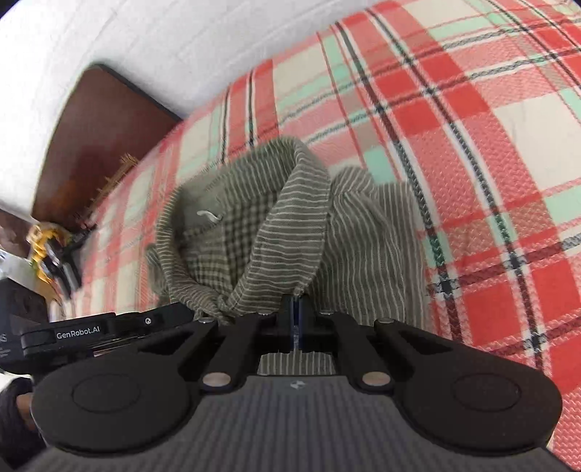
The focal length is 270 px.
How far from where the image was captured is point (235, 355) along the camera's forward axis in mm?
67

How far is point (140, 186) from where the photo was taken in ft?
1.606

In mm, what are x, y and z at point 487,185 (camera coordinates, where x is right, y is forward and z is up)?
(132, 153, 36)

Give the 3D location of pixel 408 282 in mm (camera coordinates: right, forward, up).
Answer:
(64, 147, -26)

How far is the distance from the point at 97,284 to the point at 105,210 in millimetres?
225

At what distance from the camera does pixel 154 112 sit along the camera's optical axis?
1.467 feet

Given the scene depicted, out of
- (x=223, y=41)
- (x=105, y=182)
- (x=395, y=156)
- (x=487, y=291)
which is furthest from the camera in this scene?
(x=105, y=182)

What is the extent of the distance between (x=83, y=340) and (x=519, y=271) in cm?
27.5

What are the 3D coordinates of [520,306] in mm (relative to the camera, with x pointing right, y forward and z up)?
(133, 119, -41)

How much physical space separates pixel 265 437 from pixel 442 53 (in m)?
0.301

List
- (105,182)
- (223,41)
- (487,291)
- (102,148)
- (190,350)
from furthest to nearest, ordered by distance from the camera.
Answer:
(105,182) > (102,148) > (223,41) > (487,291) > (190,350)

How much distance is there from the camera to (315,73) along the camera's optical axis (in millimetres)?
280

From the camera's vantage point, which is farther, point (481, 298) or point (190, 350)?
point (481, 298)

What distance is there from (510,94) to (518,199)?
98 millimetres

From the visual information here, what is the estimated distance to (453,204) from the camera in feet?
0.540

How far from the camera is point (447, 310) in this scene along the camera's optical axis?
14.6 cm

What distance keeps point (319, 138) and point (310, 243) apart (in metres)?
0.132

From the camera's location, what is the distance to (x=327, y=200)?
0.166m

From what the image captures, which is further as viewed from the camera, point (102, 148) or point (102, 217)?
point (102, 217)

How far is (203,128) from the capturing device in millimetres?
393

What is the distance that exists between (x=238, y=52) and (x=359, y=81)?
268 mm

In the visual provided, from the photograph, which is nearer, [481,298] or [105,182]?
[481,298]

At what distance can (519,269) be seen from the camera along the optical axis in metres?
0.126
